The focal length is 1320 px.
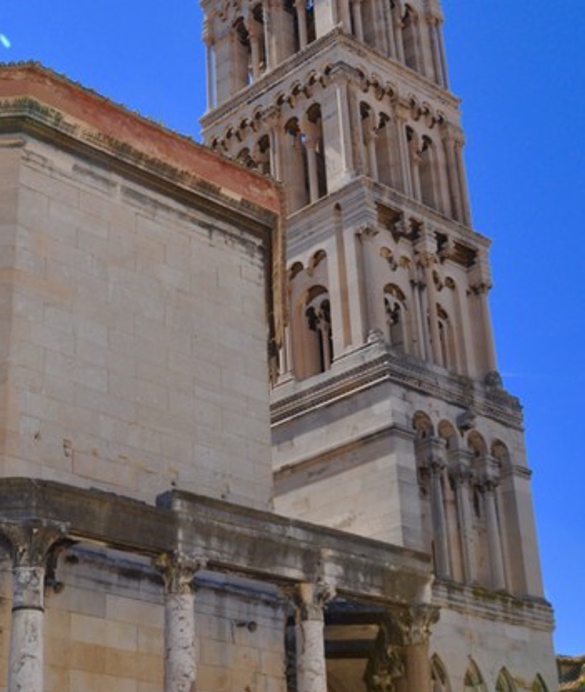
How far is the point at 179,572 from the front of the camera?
1625 centimetres

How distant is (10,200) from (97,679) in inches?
252

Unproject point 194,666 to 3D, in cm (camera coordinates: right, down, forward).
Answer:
(-118, 378, 1602)

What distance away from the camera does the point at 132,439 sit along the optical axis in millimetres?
18348

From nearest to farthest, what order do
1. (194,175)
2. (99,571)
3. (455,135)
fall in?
(99,571), (194,175), (455,135)

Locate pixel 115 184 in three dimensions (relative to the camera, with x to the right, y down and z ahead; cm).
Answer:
(-263, -240, 1950)

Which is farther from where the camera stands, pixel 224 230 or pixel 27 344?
pixel 224 230

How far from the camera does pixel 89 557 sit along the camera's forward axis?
650 inches

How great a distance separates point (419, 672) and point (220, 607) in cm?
288

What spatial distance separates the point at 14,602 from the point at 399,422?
76.8ft

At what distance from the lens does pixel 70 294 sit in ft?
59.6

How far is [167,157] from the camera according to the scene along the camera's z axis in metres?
20.3

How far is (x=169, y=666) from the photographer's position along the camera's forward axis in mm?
15859

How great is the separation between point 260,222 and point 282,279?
91.7 inches

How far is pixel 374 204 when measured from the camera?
40954 millimetres

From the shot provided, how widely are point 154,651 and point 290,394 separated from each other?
76.4ft

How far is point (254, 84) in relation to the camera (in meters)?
46.9

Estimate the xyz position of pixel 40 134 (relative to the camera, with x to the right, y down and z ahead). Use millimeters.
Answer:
(-3580, -3007, 18515)

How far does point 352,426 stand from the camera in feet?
126

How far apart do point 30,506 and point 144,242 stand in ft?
19.0

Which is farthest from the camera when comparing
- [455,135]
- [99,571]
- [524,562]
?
[455,135]

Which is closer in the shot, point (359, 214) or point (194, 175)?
point (194, 175)

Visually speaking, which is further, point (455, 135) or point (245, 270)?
point (455, 135)
